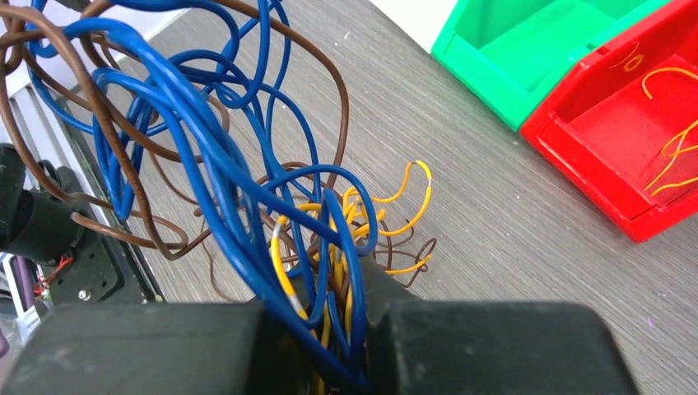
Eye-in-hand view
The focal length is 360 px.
The distance of the surface at [665, 303] from the surface at [88, 294] is about 49.5 cm.
Out of the surface at [88, 294] and the surface at [435, 244], the one further from the camera is the surface at [88, 294].
The surface at [648, 93] sits 30.7 cm from the camera.
